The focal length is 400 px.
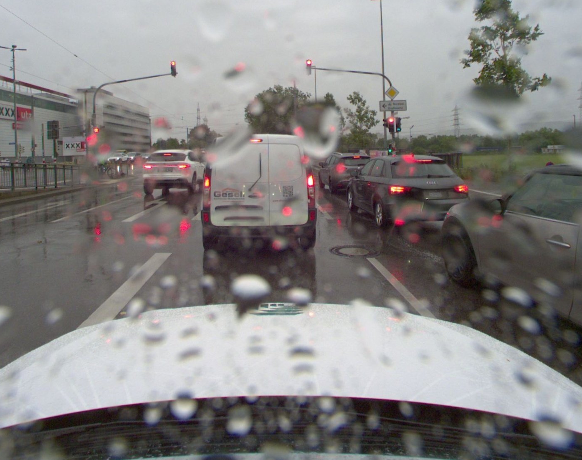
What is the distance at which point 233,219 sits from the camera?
5868mm

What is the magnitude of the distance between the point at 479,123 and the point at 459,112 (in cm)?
111

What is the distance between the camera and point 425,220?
25.0 ft

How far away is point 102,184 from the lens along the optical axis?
1968 cm

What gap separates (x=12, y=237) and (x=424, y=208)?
13.0 meters

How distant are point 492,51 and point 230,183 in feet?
49.7

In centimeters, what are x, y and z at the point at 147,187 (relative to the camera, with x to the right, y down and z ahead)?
(-512, -145, 1404)

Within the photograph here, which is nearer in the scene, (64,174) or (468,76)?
(64,174)

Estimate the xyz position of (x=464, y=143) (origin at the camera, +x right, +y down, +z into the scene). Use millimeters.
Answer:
(9306, -4615, 22096)

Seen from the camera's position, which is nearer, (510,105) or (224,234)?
(224,234)

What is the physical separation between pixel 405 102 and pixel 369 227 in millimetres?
16883

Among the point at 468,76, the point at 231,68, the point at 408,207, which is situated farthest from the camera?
the point at 468,76

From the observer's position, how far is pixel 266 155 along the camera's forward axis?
19.1ft

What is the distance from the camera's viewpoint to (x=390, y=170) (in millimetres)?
7599

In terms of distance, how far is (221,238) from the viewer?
5.82 meters

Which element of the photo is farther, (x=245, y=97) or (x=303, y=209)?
(x=303, y=209)

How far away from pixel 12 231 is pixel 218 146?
1094 cm

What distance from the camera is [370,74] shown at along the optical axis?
22229 mm

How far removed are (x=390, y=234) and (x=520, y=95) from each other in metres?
13.2

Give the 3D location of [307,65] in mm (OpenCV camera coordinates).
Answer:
(921, -9084, 21676)

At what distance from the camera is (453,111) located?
71.8ft

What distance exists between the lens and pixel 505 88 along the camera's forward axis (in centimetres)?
1733

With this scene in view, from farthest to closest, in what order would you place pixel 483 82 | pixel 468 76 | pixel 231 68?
pixel 468 76
pixel 483 82
pixel 231 68
